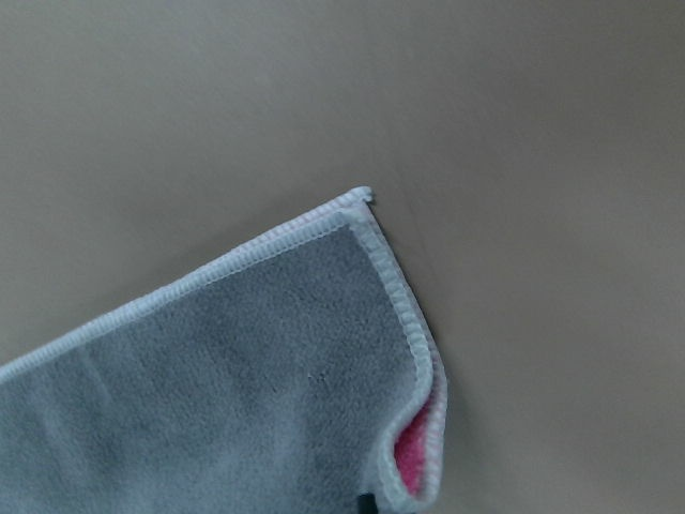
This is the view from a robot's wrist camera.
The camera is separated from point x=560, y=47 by 6 inches.
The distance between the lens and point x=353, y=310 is 7 inches.
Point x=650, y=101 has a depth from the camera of 6 inches.
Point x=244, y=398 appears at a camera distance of 8 inches.
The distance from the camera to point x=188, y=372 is 8 inches.
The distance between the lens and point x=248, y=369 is 8 inches.
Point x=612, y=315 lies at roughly 7 inches from the camera.
